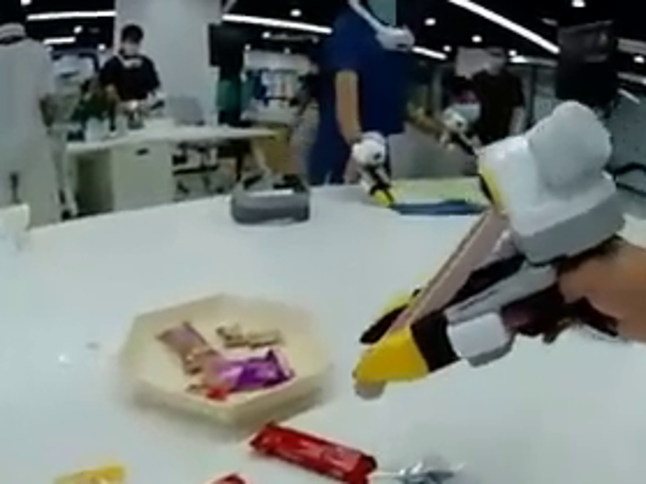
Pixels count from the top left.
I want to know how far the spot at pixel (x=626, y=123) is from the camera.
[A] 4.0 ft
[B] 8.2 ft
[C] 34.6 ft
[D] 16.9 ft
D
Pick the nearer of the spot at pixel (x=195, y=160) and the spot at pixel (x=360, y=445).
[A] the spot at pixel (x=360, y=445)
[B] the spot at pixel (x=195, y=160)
A
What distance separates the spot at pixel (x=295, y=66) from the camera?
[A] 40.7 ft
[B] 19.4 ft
B
